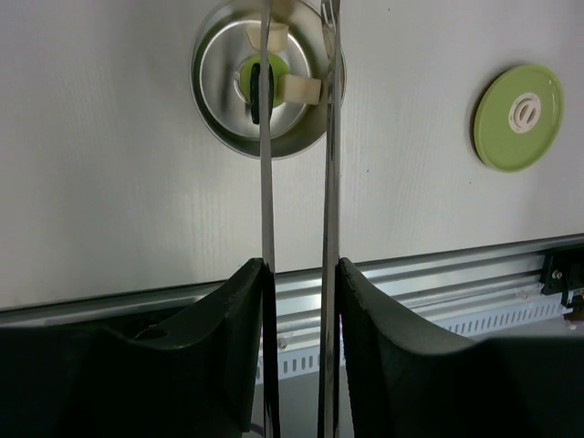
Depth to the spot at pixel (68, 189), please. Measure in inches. about 11.8 inches
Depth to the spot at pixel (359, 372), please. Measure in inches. about 3.7 inches
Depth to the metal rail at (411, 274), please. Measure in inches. about 17.2 inches
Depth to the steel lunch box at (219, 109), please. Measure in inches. about 12.1 inches
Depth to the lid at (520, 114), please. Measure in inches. about 15.4 inches
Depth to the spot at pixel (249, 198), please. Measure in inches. about 13.7 inches
